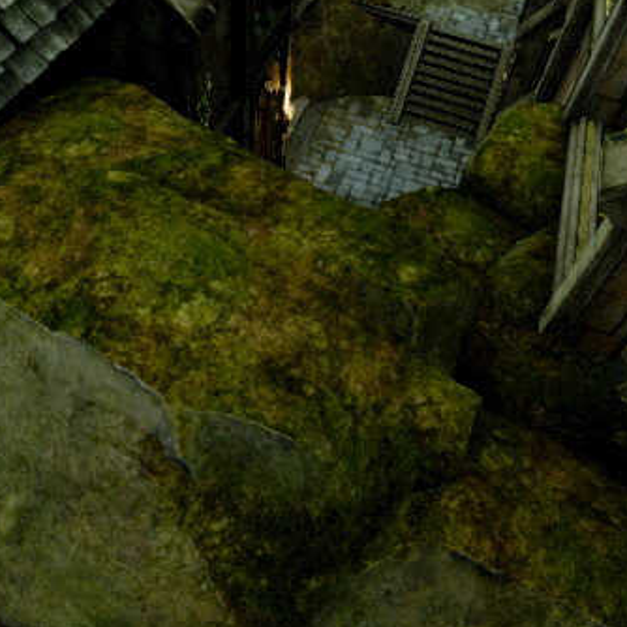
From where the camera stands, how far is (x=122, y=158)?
26.1 feet

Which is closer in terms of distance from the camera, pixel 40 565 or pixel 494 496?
pixel 494 496

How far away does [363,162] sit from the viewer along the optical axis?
25.2 metres

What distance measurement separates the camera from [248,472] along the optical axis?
4.71 metres

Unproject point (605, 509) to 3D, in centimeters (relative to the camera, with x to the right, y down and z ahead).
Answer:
(256, 172, 496)

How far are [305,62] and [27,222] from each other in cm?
2445

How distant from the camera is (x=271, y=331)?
5.07m

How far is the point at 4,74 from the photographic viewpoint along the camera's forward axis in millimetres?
8734

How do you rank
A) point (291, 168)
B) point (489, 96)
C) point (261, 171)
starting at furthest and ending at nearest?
1. point (489, 96)
2. point (291, 168)
3. point (261, 171)

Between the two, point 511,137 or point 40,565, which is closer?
point 40,565

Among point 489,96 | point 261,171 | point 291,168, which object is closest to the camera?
point 261,171

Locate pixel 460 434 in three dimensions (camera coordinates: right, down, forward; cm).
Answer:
(127, 105, 499)

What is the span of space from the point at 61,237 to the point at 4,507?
8.15 ft

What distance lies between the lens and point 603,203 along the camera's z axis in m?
6.79

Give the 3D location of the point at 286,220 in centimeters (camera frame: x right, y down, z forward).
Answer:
(-25, -85, 594)

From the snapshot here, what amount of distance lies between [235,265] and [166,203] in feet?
3.02

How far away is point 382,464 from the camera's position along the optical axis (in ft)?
15.6

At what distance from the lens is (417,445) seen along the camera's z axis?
16.0ft

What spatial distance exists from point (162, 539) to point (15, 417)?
171 cm

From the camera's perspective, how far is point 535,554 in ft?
14.3

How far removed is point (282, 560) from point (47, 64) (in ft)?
26.1

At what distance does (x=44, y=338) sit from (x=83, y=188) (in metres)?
1.55

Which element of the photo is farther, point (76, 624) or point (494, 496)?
point (76, 624)
